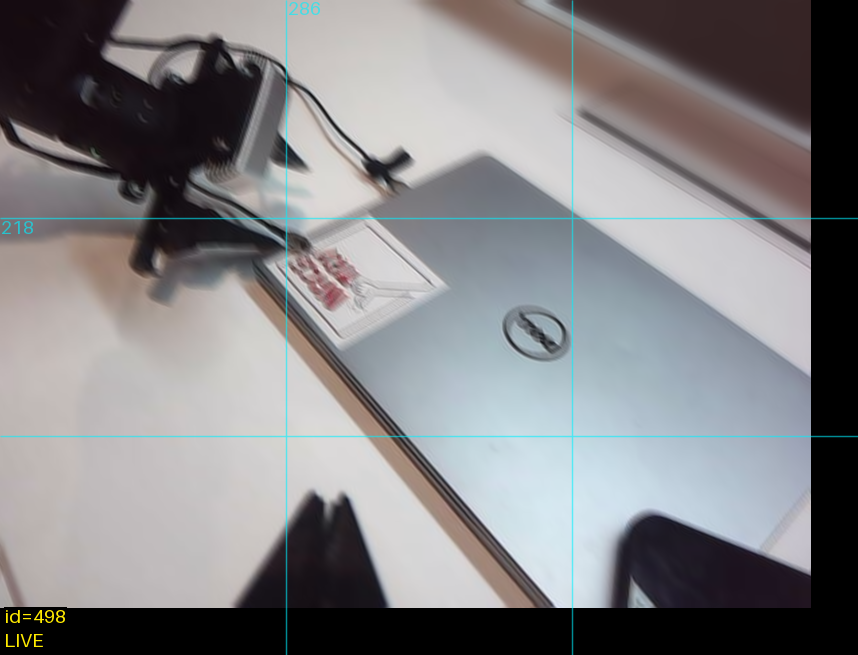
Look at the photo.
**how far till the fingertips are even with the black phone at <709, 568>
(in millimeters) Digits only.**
117

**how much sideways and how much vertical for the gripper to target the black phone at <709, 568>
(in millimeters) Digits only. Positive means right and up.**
157, -183

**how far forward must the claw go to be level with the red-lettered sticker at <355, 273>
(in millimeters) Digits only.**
299

